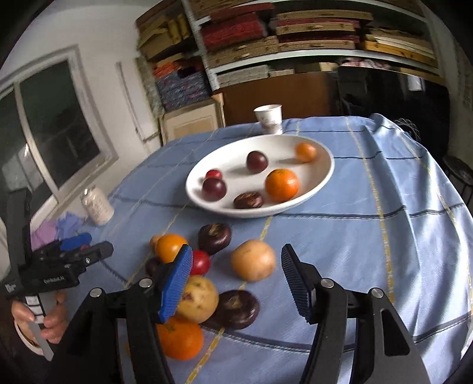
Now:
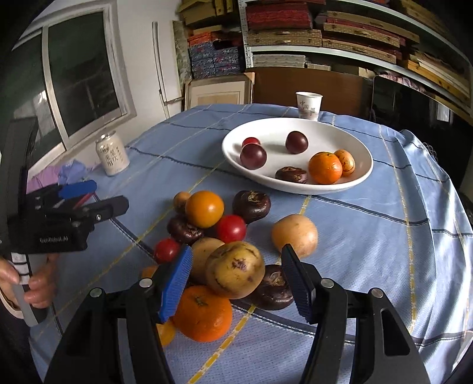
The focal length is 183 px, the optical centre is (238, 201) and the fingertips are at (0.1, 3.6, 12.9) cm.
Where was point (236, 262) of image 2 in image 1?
[185, 295]
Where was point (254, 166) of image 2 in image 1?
[217, 198]
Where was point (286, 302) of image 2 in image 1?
[243, 323]
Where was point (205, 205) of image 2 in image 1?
[169, 247]
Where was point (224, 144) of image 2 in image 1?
[188, 182]
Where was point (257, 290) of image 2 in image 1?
[215, 314]
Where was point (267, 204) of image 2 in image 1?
[227, 234]
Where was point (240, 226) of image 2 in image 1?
[203, 259]
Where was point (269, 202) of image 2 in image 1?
[229, 232]
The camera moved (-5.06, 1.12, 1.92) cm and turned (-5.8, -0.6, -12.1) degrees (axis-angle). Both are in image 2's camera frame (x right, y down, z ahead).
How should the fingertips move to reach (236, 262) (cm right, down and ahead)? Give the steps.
Match in image 1: (185, 295)
Lens distortion: too large to triangulate
Depth ≈ 11.0 cm
Right of the camera = (x - centre x) × depth / focal length = (236 - 238) × 11.0 / 183 = -0.1 cm
Down from the camera = (y - centre y) × depth / focal length = (262 - 201) × 11.0 / 183 = 3.7 cm
Offset = (right, down, depth) - fingertips = (-0.1, 3.7, 11.0) - (0.1, 3.6, 12.9) = (-0.2, 0.1, -1.9) cm
Would closing now pinch that exact spot? yes
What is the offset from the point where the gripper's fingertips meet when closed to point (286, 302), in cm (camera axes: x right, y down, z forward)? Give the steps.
Match in image 1: (243, 323)
Lens distortion: too large to triangulate
Depth ≈ 12.3 cm
Right of the camera ≈ 3.7 cm
Down from the camera ≈ 7.9 cm
Offset = (right, down, depth) - fingertips = (3.7, 7.9, 12.3) - (0.1, 3.6, 12.9) = (3.6, 4.3, -0.6) cm
Would closing now pinch that exact spot? no
